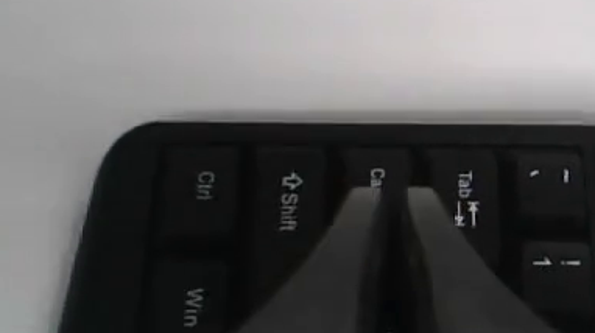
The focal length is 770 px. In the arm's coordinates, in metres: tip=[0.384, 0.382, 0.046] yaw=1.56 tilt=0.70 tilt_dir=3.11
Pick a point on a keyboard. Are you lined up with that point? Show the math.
Keyboard: pixel (203, 189)
Spot straight below the gripper: (376, 303)
Error right in the picture ~ -0.038 m
Error up in the picture ~ 0.022 m
Picture right, in the arm's axes = (cos(yaw), sin(yaw)) = (cos(1.56), sin(1.56)) = (0.011, 1.000)
Picture up, in the arm's axes = (-sin(yaw), cos(yaw)) = (-1.000, 0.011)
Move = error right * picture right + error up * picture up = -0.038 * (0.011, 1.000) + 0.022 * (-1.000, 0.011) = (-0.022, -0.038) m
New position = tip + move = (0.384, 0.382) + (-0.022, -0.038) = (0.362, 0.344) m
Distance to move = sqrt((-0.022)**2 + (-0.038)**2) = 0.044 m
Lined up (within 0.02 m)? 0.044 >= 0.02, so no
